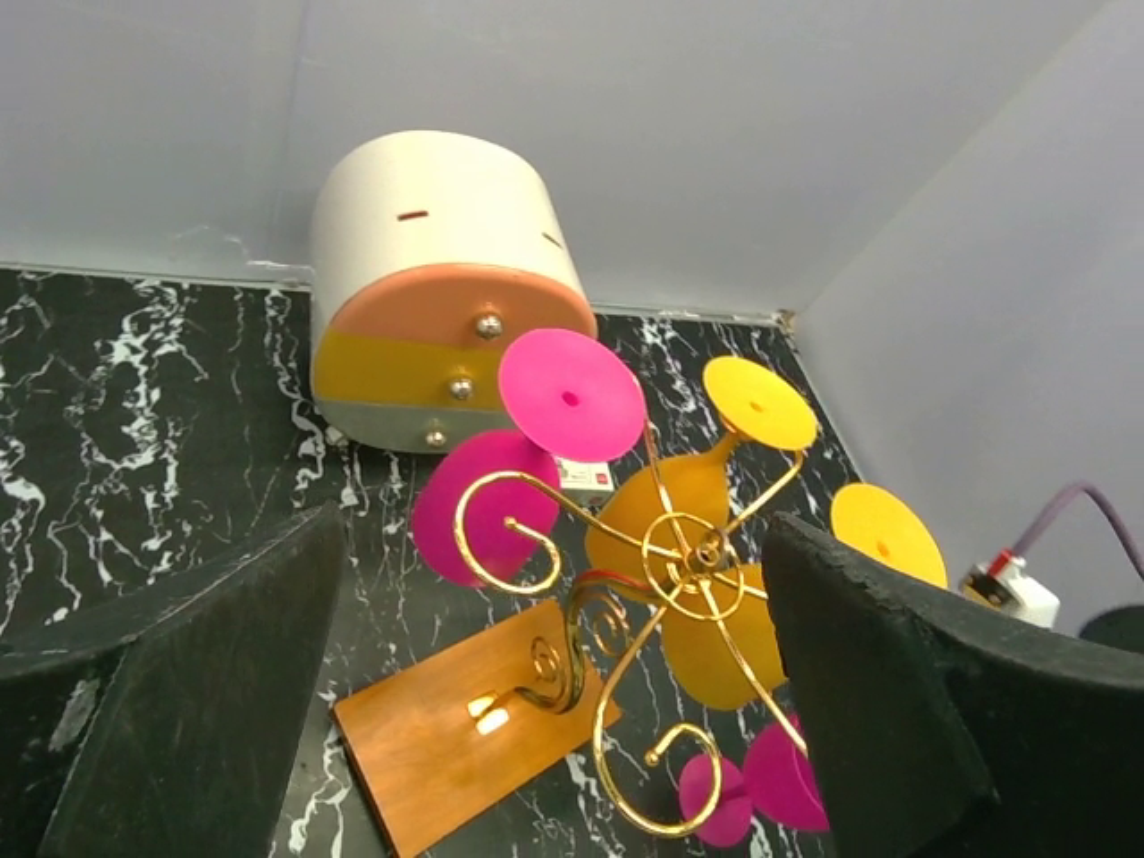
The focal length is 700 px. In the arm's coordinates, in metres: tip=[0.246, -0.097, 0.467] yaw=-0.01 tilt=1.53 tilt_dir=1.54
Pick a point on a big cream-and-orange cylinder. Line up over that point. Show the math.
Big cream-and-orange cylinder: pixel (442, 260)
Going straight down, the gripper lands at: (289, 827)
Offset right in the picture ~ 0.000 m
Offset up in the picture ~ 0.319 m
Picture right, in the arm's axes = (cos(yaw), sin(yaw)) = (cos(-0.01), sin(-0.01)) = (1.000, -0.010)
Picture up, in the arm's axes = (-sin(yaw), cos(yaw)) = (0.010, 1.000)
Move = offset right * picture right + offset up * picture up = 0.000 * (1.000, -0.010) + 0.319 * (0.010, 1.000) = (0.003, 0.319) m
Target = tip + move = (0.246, -0.097) + (0.003, 0.319) = (0.249, 0.222) m
Length of the move = sqrt(0.003**2 + 0.319**2) = 0.319 m
Lined up before moving (within 0.02 m)? 0.319 >= 0.02, so no
